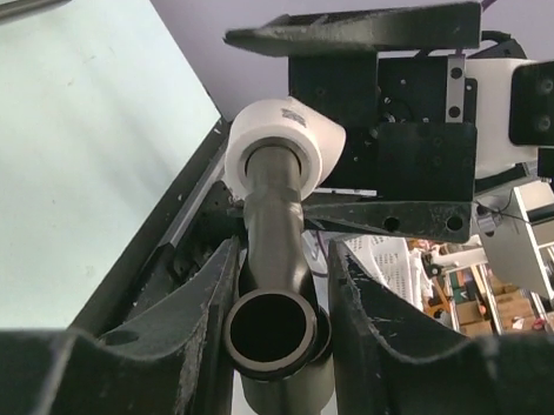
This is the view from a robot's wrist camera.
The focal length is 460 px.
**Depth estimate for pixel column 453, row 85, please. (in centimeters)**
Estimated at 24 cm.

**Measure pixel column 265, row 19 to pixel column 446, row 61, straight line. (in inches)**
About 22 in apart.

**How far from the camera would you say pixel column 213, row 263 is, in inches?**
It's about 5 in away.

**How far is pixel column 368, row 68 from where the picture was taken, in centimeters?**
Roughly 24 cm.

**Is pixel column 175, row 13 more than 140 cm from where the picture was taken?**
No

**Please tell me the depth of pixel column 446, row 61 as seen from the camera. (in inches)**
It's roughly 9 in from the lens.

